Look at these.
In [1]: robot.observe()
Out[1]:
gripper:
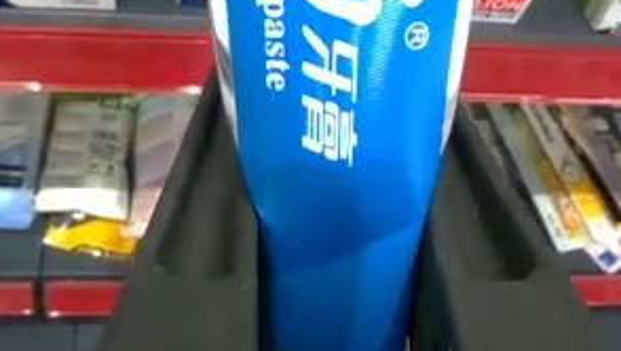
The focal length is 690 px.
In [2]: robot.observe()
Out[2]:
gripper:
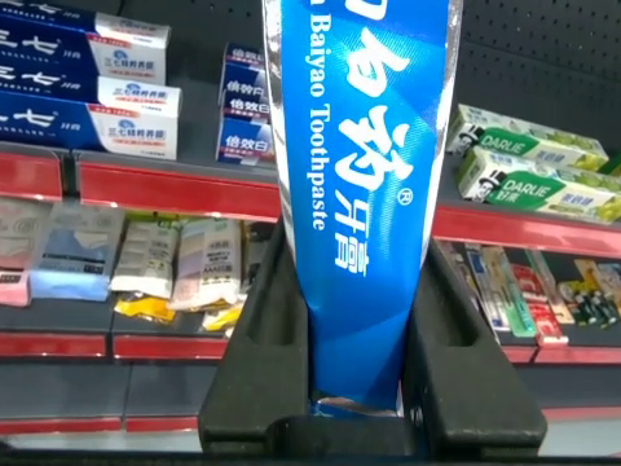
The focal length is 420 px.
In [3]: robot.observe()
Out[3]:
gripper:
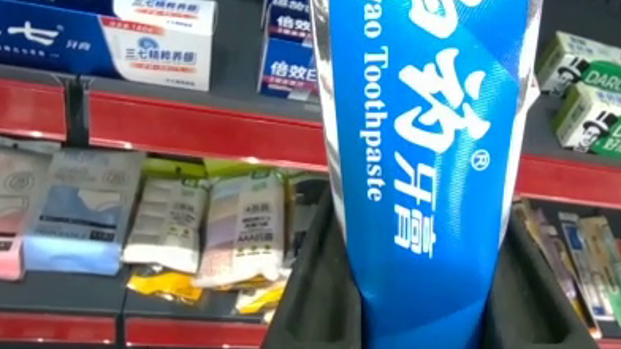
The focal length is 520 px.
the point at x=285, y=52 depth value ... 15.6in
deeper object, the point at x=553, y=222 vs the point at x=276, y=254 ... the point at x=553, y=222
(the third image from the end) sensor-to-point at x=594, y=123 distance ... 38.1in
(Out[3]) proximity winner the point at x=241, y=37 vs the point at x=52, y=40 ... the point at x=52, y=40
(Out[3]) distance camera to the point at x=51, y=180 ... 31.0in
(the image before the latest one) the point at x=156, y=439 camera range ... 40.8in
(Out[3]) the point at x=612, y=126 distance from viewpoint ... 17.7in
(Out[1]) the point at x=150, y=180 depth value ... 30.2in
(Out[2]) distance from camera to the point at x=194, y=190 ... 16.1in
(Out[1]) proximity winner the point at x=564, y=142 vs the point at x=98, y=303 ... the point at x=98, y=303
